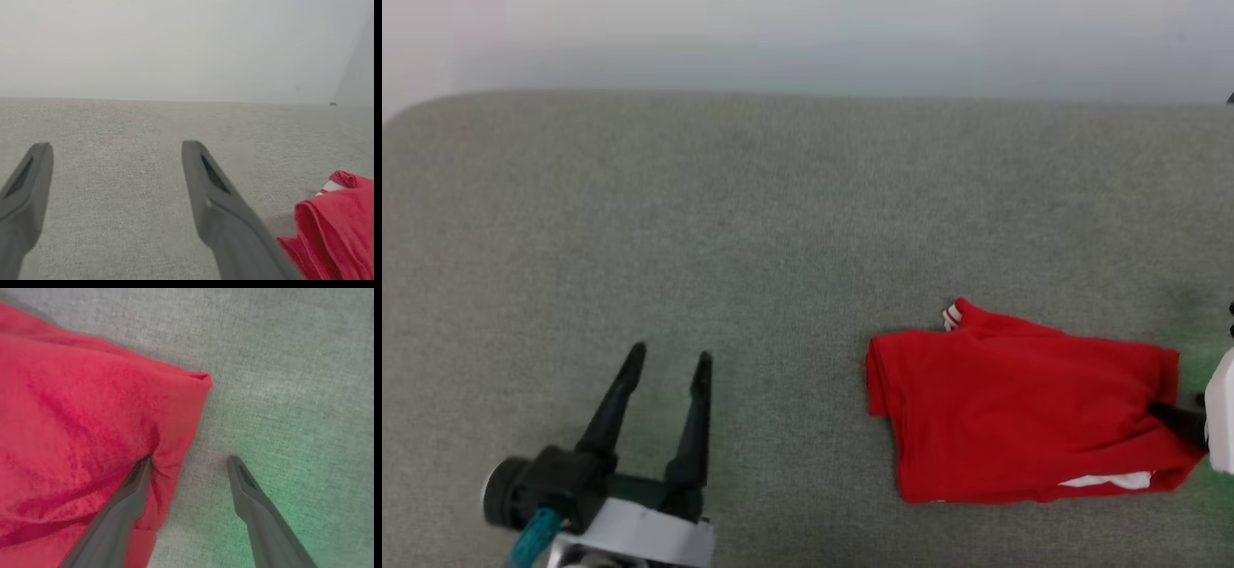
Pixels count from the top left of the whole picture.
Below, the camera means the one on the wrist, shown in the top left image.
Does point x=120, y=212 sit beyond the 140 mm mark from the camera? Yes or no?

yes

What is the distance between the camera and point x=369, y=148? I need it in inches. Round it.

roughly 17 in

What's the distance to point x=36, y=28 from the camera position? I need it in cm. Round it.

roughly 49 cm

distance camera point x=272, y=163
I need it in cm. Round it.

roughly 35 cm

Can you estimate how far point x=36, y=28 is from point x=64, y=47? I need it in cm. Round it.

roughly 6 cm

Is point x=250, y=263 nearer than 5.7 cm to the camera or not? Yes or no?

no

